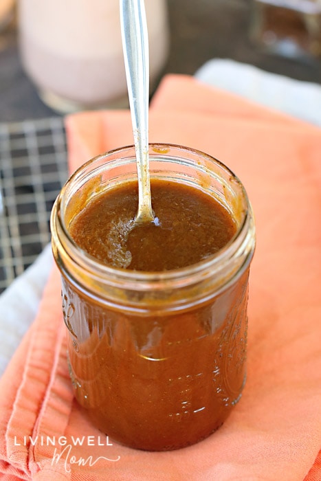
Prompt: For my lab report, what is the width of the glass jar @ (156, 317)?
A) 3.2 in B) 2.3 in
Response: A)

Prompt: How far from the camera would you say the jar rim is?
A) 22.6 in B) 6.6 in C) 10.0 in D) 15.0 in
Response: D)

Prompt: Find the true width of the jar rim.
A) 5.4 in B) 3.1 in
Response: B)

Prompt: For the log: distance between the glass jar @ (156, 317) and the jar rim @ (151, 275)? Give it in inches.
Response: 0.9 in

